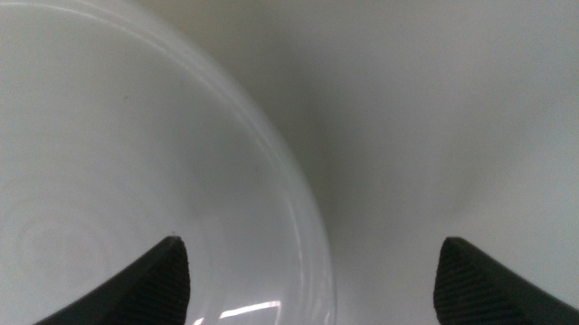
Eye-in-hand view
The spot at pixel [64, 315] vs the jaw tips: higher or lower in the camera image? Lower.
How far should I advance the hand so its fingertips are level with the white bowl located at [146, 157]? 0.018 m.
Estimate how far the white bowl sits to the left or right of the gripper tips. Left by 0.050 m.
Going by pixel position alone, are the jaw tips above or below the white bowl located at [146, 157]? Below.
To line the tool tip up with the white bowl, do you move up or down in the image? Up.
